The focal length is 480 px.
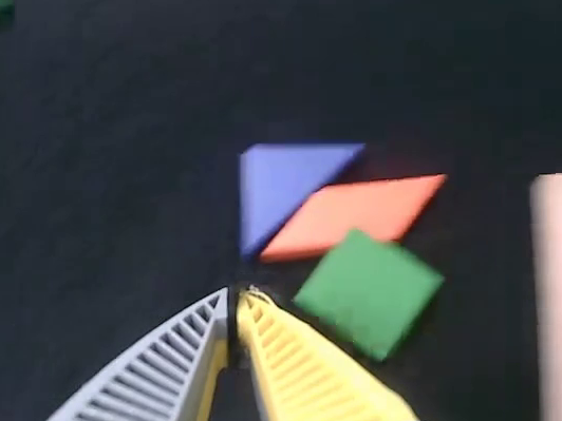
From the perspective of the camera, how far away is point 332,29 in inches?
9.03

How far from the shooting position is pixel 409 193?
0.18 meters

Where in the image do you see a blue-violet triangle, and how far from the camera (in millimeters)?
[285,188], 181 millimeters

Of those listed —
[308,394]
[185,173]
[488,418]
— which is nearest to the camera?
[308,394]

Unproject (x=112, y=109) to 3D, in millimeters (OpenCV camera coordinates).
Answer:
(-73, -44, 206)

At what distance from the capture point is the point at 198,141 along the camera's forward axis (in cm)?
19.9

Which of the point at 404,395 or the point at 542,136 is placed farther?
the point at 542,136

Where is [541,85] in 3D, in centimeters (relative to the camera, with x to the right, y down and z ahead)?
(11.2, -5.4, 21.5)

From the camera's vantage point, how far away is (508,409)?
0.16 m

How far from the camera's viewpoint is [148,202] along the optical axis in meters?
0.19

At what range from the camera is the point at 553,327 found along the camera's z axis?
166 mm

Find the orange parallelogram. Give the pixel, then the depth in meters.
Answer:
(353, 216), 0.177 meters

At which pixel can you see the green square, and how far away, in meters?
[370, 292], 0.162 meters

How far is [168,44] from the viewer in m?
0.22

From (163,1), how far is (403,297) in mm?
181

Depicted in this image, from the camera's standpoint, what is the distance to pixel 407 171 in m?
0.19

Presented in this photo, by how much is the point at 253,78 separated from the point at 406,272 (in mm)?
109

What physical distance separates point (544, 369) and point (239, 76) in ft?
0.54

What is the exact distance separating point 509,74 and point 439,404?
0.474ft
